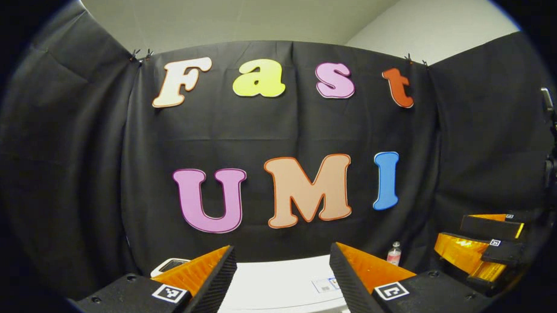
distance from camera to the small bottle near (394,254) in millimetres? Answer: 566 millimetres
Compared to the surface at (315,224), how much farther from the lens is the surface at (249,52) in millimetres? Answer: 143 millimetres
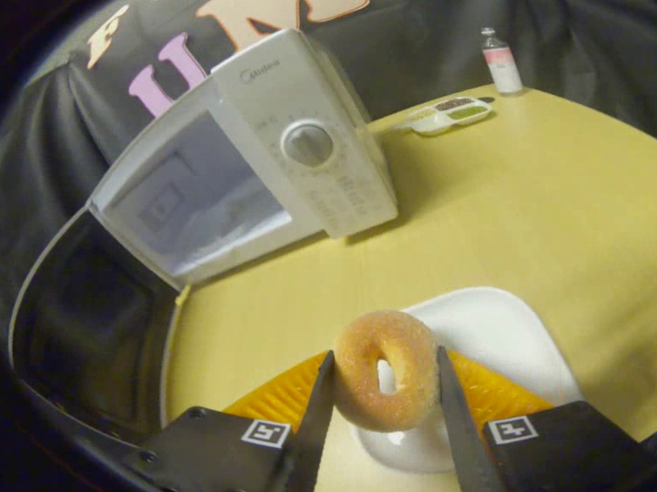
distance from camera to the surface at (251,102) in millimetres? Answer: 203 millimetres
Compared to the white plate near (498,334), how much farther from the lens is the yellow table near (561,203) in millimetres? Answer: 40 millimetres
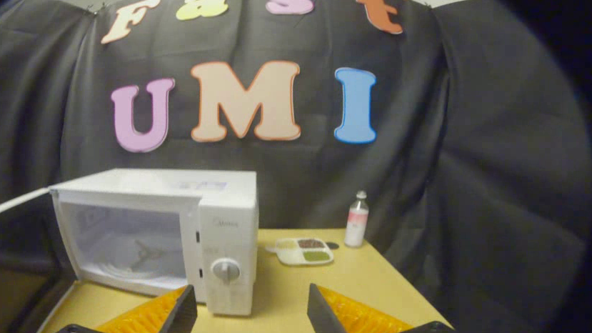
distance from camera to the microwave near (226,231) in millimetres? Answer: 304 millimetres
